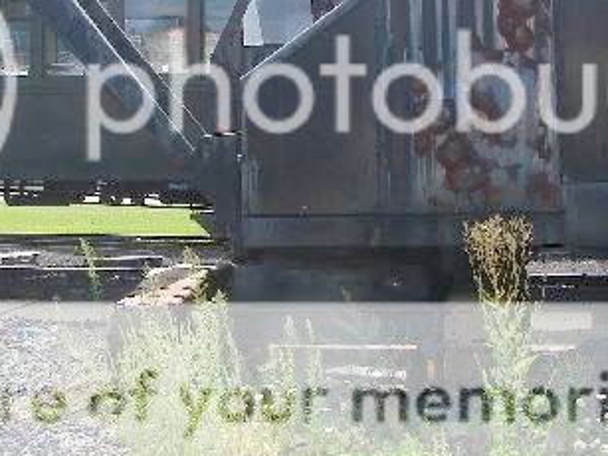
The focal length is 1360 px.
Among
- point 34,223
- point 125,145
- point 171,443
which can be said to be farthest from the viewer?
point 34,223

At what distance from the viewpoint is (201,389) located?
6.42m

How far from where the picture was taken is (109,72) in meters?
9.62

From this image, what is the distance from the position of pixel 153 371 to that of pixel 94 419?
0.51m

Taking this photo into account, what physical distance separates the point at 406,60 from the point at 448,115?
0.38m

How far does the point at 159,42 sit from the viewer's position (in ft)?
50.2

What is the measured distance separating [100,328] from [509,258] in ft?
11.5

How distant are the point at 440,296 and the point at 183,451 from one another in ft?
7.32

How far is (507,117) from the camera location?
7.29 meters

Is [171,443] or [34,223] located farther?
[34,223]

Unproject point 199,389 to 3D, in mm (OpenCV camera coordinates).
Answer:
(-490, 750, 6424)

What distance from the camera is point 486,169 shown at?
24.2ft

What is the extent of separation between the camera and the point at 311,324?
764 centimetres

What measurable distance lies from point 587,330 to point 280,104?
2.59 metres

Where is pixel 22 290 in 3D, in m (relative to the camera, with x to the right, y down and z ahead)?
(-2.28, 0.50, 11.11)

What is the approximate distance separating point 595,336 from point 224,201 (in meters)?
2.41

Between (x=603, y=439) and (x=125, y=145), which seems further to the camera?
(x=125, y=145)

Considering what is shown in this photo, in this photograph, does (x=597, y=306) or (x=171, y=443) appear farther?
(x=597, y=306)

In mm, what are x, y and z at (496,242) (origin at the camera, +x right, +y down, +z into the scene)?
(981, 74, 6984)

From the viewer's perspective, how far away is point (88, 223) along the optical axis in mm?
17946

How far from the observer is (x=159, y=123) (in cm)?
904

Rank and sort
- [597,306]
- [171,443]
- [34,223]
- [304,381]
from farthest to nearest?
[34,223] > [597,306] > [304,381] > [171,443]

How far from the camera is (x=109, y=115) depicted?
1479cm
